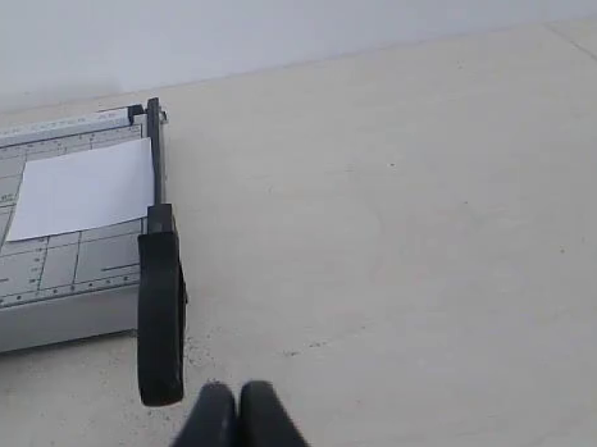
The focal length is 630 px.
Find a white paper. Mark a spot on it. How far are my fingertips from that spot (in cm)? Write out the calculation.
Where the fingertips would meet: pixel (236, 427), depth ≈ 12.0 cm
White paper: pixel (95, 188), depth ≈ 44.1 cm
Ahead = object depth - fingertip depth = 44.1 - 12.0 = 32.1 cm
Right of the fingertips ≈ -10.0 cm
Down from the fingertips ≈ -8.1 cm
Distance = √(ahead² + right² + down²) = √(32.1² + (-10.0)² + (-8.1)²) = 34.6 cm
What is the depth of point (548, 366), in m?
0.32
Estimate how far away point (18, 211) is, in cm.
43.0
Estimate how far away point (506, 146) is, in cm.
48.1
